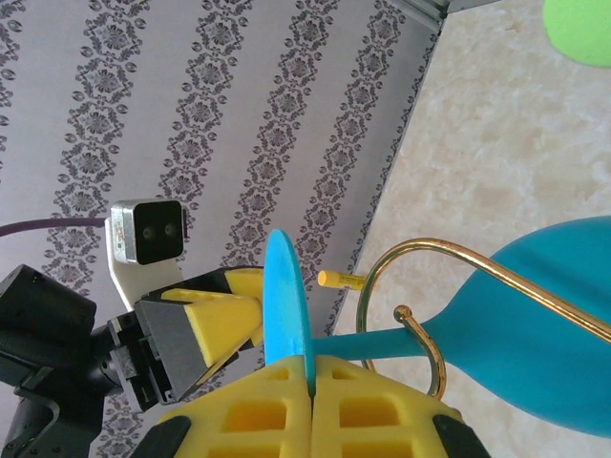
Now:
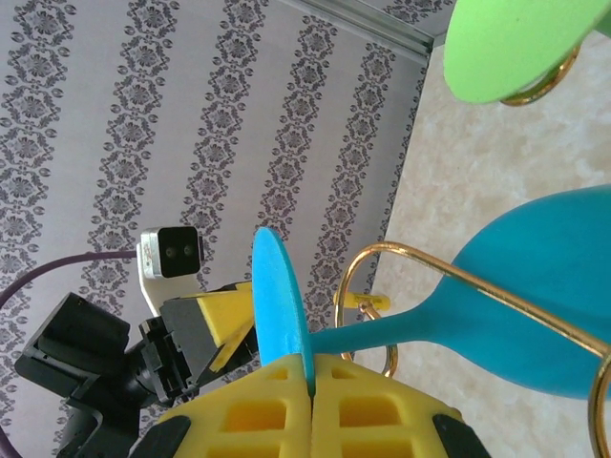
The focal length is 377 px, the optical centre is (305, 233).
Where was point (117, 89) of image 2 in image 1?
[89, 28]
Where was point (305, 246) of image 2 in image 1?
[291, 218]
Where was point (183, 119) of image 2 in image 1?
[166, 71]
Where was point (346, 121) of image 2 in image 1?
[345, 87]
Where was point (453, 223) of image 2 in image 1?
[450, 211]
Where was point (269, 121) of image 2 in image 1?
[262, 81]
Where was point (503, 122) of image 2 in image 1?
[517, 109]
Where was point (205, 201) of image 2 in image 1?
[187, 165]
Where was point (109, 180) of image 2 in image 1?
[79, 135]
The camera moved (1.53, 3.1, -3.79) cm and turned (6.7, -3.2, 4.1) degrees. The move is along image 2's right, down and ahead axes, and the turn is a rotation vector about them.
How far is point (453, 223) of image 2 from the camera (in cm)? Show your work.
Match in image 1: (450, 211)
Lens distortion: small
With the camera's turn undone = (450, 211) rotated by (-6.7, 3.2, -4.1) degrees = (474, 244)
Disparity in x = 474 - 453 = 21 px
Pixels from centre = 474 - 305 = 169 px
Depth = (focal length * move right - pixels from centre * move ahead) / disparity = (377 * 1.53 - 169 * (-3.79)) / 21 = (576.81 - (-640.51)) / 21 = 1217.32 / 21 = 58.0 cm
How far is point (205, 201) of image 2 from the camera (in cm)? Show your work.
Match in image 1: (187, 165)
Lens distortion: small
With the camera's turn undone = (187, 165) rotated by (-6.7, 3.2, -4.1) degrees = (208, 218)
Disparity in y = 218 - 201 = 17 px
Pixels from centre = 218 - 233 = -15 px
Depth = (focal length * move down - pixels from centre * move ahead) / disparity = (377 * 3.1 - (-15) * (-3.79)) / 17 = (1168.7 - 56.85) / 17 = 1111.85 / 17 = 65.4 cm
